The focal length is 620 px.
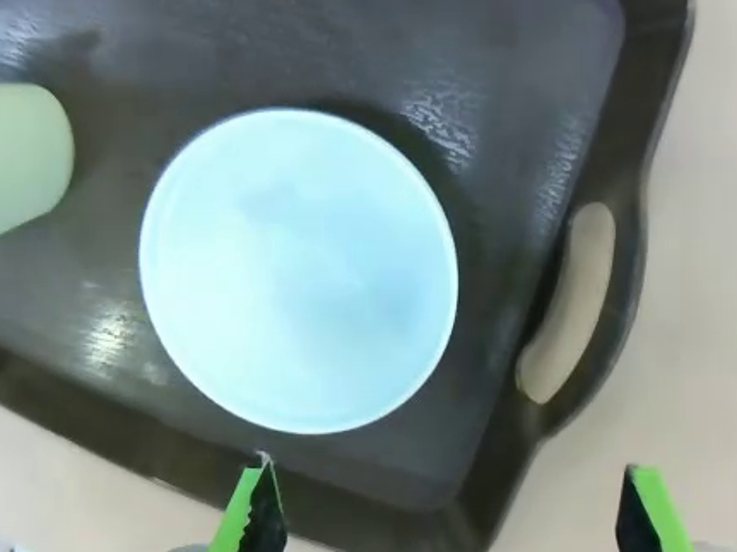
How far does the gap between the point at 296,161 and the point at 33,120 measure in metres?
0.14

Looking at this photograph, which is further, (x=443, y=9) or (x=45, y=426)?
(x=45, y=426)

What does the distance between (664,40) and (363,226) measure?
12.5 cm

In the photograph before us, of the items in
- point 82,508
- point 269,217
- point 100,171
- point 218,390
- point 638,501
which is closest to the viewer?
point 638,501

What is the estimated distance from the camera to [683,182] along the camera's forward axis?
221 millimetres

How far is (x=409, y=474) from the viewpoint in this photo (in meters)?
0.28

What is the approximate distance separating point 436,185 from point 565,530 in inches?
7.03

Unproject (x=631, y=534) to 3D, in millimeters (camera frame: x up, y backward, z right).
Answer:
(-54, -114, 55)

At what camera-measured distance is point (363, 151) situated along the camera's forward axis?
19.1 cm

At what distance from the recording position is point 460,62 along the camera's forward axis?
0.742ft

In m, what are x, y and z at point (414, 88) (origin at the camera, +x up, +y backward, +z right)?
(0.073, -0.233, 0.017)

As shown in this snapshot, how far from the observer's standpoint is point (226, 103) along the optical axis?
251 mm

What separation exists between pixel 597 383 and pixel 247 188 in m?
0.14

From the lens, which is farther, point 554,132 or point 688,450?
point 688,450

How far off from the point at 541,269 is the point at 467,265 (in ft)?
0.10

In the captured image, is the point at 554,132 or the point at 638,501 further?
the point at 554,132

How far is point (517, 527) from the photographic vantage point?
0.28 metres

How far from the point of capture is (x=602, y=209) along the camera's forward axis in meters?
0.21

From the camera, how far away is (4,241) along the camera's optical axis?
11.79 inches

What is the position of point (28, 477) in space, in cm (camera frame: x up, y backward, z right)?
(-12.9, -35.6, -23.0)

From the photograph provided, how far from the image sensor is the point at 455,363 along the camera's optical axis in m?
0.26

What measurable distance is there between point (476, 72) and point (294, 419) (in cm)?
14.7

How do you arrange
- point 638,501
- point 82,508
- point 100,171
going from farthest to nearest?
point 82,508 → point 100,171 → point 638,501
